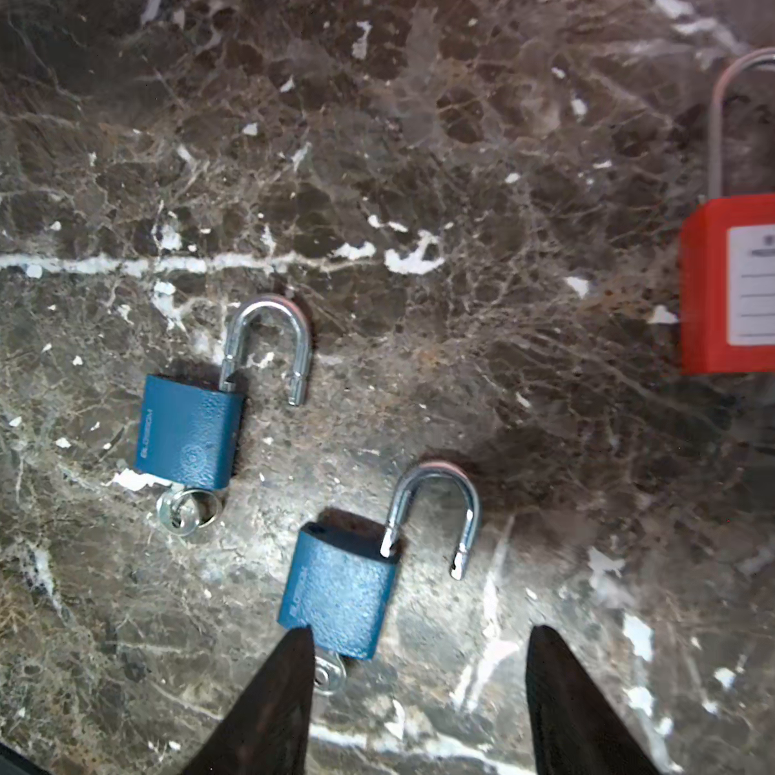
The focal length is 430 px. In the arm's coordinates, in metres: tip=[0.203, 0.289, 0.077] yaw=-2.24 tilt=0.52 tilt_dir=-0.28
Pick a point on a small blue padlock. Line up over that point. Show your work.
Small blue padlock: at (341, 579)
Where the gripper would land: (448, 556)
Offset right in the image ≈ -0.036 m
Offset up in the image ≈ -0.006 m
Image right, in the arm's axes = (cos(yaw), sin(yaw)) = (cos(-2.24), sin(-2.24)) = (-0.620, -0.784)
Image up, in the arm's axes = (-sin(yaw), cos(yaw)) = (0.784, -0.620)
Move = offset right × image right + offset up × image up = -0.036 × (-0.620, -0.784) + (-0.006) × (0.784, -0.620) = (0.018, 0.032) m
Target = tip + move = (0.203, 0.289) + (0.018, 0.032) = (0.221, 0.321) m
Length of the move = √(0.018² + 0.032²) = 0.037 m
Lined up already (within 0.02 m)? 0.037 ≥ 0.02, so no
